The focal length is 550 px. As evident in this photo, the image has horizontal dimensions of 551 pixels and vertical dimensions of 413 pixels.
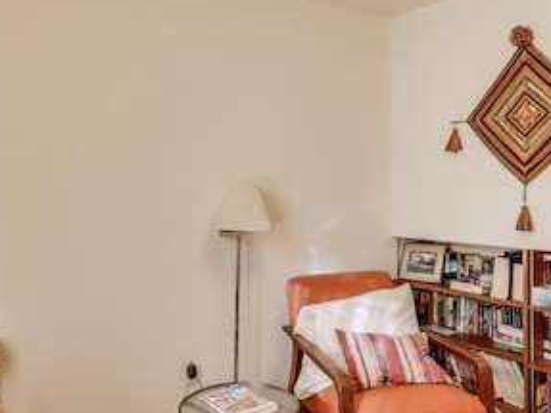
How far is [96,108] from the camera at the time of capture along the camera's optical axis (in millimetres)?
2590

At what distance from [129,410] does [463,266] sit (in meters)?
2.13

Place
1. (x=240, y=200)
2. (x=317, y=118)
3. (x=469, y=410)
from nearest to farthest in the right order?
(x=469, y=410) → (x=240, y=200) → (x=317, y=118)

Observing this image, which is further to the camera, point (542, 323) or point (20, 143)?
point (542, 323)

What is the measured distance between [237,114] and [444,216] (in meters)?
1.43

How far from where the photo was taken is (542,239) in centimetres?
296

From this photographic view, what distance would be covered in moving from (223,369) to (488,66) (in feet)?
7.48

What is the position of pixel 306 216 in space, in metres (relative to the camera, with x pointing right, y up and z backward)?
(0.18, -0.06, -3.33)

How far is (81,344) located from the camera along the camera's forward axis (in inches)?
101

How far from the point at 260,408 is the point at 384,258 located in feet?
6.00

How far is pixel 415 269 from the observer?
3.66 m

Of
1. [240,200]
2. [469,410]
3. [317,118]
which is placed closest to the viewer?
[469,410]

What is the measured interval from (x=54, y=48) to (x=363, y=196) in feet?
6.73

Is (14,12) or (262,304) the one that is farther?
(262,304)

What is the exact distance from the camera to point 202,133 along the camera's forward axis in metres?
2.92

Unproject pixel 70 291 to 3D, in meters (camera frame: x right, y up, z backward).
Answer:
(-0.97, -0.40, -2.52)

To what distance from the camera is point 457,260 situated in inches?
137

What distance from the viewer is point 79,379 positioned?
2551mm

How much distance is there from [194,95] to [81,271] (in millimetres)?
1075

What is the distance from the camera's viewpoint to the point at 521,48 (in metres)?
3.03

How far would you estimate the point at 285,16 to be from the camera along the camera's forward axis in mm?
3228

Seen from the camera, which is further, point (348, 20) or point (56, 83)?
point (348, 20)

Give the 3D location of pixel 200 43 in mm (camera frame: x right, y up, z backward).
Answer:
(-403, 865, -2906)
